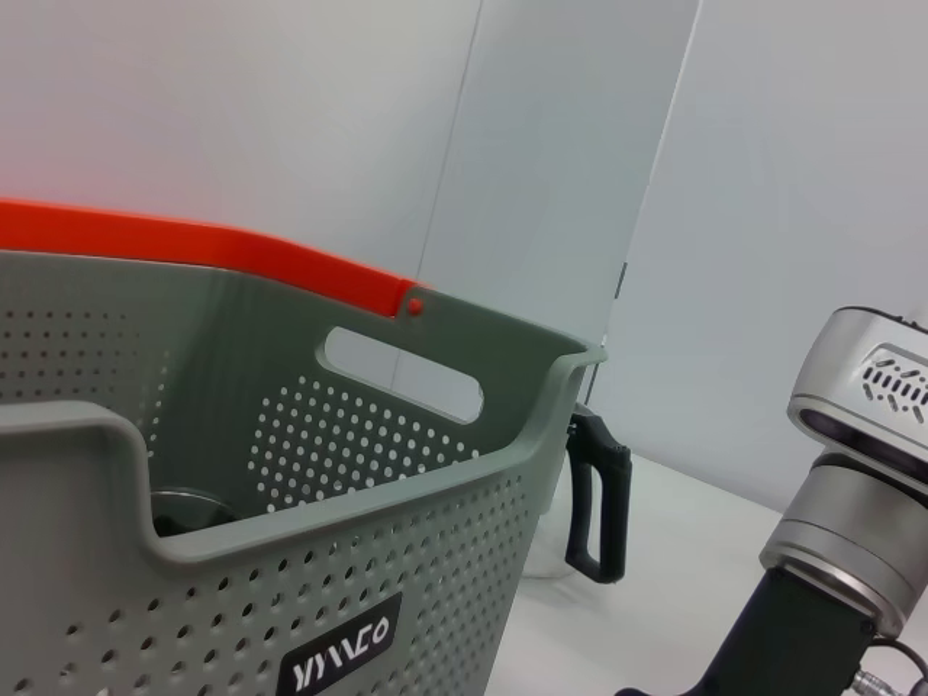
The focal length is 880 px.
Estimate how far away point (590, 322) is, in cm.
99.6
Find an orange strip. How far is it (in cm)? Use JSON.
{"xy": [44, 228], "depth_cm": 42.5}
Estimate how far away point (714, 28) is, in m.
0.956
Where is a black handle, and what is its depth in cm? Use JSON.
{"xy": [590, 445], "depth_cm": 58.3}
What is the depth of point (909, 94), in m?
0.862
